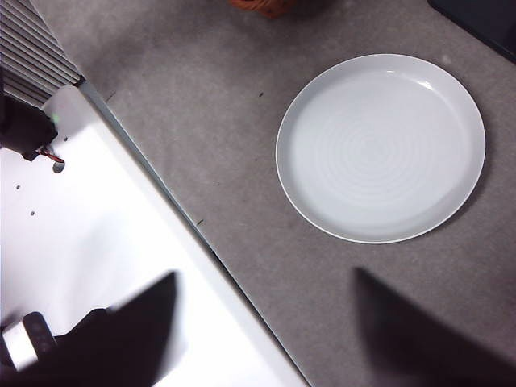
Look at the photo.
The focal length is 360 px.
Tell me the along-axis distance from the gripper's tips to the plate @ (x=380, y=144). Measure in cm. A rough figure will do.
=> 24 cm from the fingertips.
Compute the lateral displacement of the plate from the center of the fingertips. Measure in cm. A rough figure will do.
=> Approximately 11 cm right.
